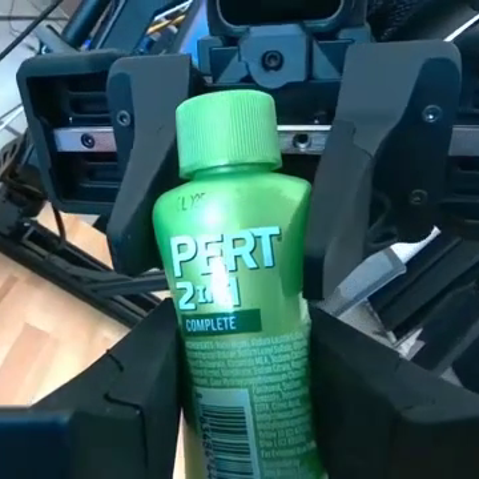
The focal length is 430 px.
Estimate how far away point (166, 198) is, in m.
0.091
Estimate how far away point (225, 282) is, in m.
0.084
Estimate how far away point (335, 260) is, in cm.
8.8
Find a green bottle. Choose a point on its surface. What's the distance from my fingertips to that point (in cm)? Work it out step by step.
Where the fingertips would meet: pixel (240, 318), depth: about 11.0 cm
Green bottle: pixel (230, 218), depth: about 8.4 cm
Ahead = object depth - fingertip depth = 8.4 - 11.0 = -2.6 cm
Right of the fingertips: about -0.4 cm
Down from the fingertips: about -2.4 cm
Straight-line distance = sqrt(ahead^2 + right^2 + down^2) = sqrt((-2.6)^2 + (-0.4)^2 + (-2.4)^2) = 3.6 cm
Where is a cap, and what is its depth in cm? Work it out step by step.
Pixel: (225, 119)
Edge pixels: (177, 137), (275, 127)
Size in pixels = sqrt((275 - 177)^2 + (137 - 127)^2) = 99 px
True size: about 2.1 cm
Depth = focal length * true size / size in pixels = 430 * 2.1 / 99 = 9.1 cm
